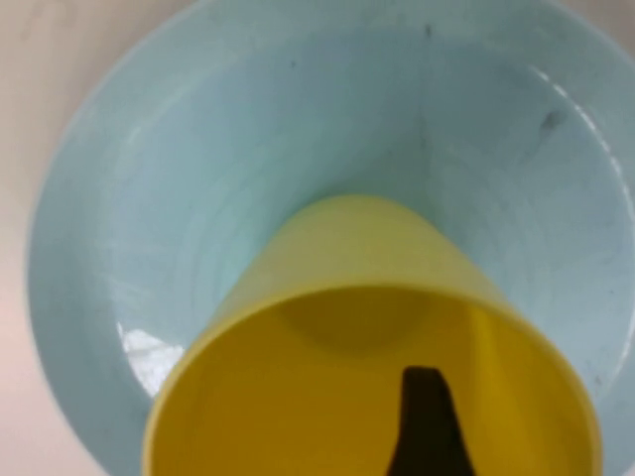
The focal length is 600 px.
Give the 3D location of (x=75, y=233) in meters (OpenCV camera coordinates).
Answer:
(-0.071, -0.004, 0.183)

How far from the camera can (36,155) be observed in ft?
0.612

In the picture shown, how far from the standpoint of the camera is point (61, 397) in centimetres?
19.6

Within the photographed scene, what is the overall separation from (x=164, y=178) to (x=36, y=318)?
0.201 ft

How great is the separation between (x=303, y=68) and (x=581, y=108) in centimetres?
7.8

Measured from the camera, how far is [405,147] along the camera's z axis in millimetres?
172

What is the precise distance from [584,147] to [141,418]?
6.54 inches

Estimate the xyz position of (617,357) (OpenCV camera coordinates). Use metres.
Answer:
(0.103, 0.038, 0.202)

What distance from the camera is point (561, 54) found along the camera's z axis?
0.528 feet

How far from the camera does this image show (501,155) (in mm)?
172

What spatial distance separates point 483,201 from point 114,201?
0.110m

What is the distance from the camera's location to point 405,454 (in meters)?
0.083

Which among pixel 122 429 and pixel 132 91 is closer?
pixel 132 91

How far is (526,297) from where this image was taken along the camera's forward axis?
0.635ft

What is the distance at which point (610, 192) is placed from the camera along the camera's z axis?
18.1 centimetres

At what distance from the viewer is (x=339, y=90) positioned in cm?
16.6

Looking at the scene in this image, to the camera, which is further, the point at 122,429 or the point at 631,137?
the point at 122,429

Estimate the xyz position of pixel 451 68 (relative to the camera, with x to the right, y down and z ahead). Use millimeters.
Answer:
(38, -48, 162)

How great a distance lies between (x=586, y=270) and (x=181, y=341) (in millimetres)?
133

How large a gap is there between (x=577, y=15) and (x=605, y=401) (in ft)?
0.421
